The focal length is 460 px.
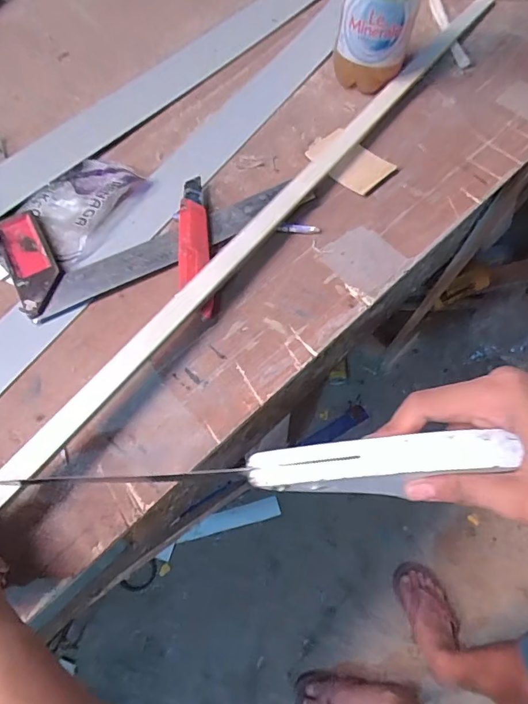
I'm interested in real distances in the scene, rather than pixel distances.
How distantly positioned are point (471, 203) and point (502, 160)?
0.080 m

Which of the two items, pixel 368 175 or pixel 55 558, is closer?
pixel 55 558

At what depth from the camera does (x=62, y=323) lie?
41.6 centimetres

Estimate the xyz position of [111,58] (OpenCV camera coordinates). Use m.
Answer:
(-0.193, -0.373, 0.580)

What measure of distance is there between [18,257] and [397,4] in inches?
17.99

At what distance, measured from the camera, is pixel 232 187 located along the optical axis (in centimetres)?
49.5

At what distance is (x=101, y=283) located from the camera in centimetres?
42.9

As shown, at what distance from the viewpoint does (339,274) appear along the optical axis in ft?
1.462

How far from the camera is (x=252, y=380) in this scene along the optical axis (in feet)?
1.307

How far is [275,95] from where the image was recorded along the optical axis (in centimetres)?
62.4

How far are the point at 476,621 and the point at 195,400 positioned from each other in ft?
3.235

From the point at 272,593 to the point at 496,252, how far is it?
1.146 m

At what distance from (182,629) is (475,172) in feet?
3.499

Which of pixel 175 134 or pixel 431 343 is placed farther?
pixel 431 343

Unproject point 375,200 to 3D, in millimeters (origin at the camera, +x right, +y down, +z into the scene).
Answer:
(121, -163, 492)

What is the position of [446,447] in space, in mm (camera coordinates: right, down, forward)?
(90, 47, 224)

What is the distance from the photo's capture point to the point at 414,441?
0.229 meters

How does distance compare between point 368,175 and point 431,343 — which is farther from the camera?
point 431,343

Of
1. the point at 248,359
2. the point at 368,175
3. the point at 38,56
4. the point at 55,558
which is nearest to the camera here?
the point at 55,558

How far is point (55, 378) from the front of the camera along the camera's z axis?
396 mm

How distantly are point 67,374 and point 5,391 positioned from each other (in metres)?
0.052

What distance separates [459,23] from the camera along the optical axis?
612 millimetres

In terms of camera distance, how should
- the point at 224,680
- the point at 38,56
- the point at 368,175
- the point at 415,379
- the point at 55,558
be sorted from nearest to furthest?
the point at 55,558 → the point at 368,175 → the point at 38,56 → the point at 224,680 → the point at 415,379
